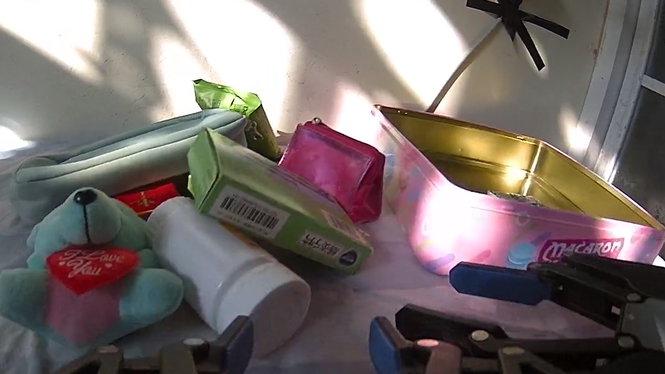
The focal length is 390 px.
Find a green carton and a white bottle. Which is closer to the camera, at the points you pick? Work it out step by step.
Green carton: at (267, 201), depth ≈ 22.5 cm
White bottle: at (227, 269), depth ≈ 19.4 cm
Depths: 19.4 < 22.5
Closer: white bottle
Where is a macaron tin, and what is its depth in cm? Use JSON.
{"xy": [519, 233], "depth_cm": 27.9}
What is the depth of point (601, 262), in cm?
17.4
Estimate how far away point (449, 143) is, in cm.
56.1
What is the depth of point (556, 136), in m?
0.637
